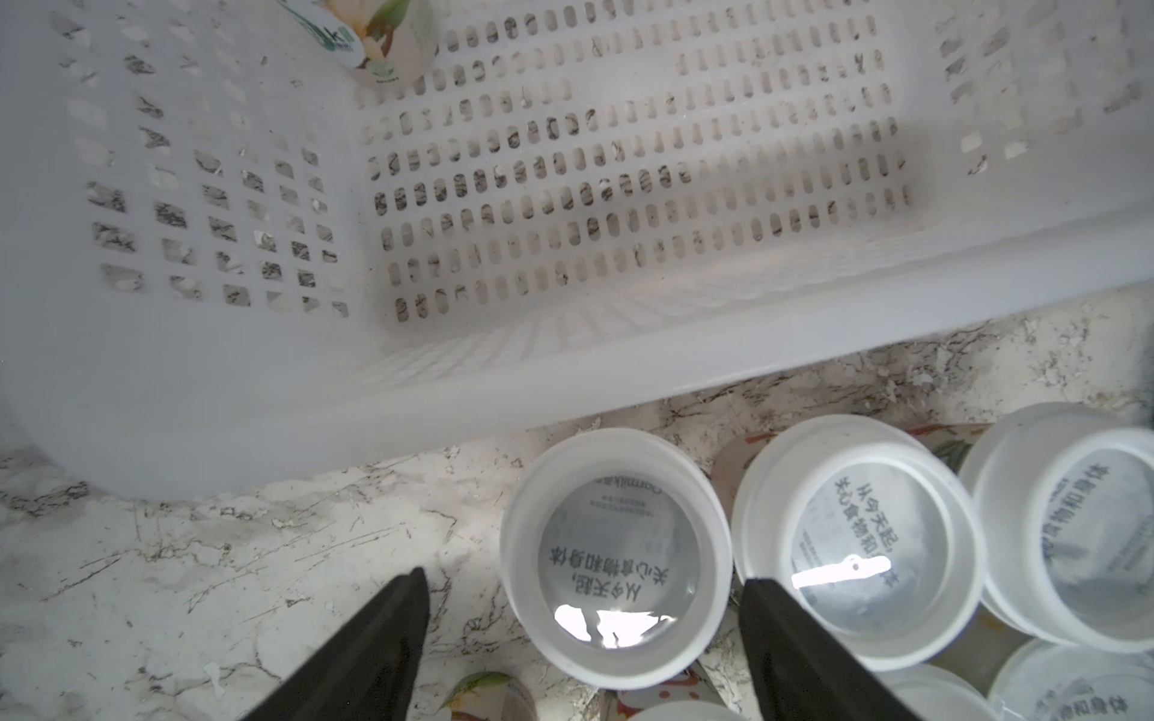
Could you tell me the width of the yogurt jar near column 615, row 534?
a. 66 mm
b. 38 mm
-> a
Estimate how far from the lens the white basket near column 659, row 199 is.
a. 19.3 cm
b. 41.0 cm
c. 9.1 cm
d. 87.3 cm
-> a
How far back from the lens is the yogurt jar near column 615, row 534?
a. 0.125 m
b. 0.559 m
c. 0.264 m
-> a
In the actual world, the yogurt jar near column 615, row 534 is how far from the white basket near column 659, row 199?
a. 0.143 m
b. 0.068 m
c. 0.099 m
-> a
